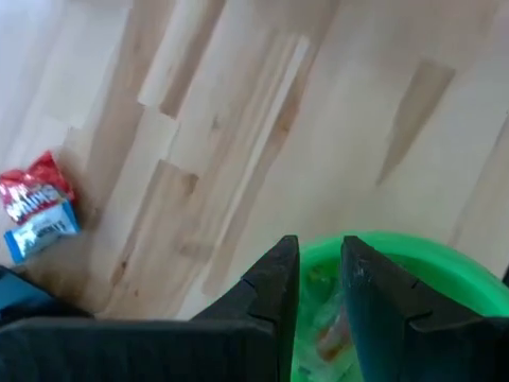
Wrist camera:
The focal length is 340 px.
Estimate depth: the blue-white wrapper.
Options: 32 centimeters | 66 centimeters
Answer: 32 centimeters
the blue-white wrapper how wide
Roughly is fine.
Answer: 3 centimeters
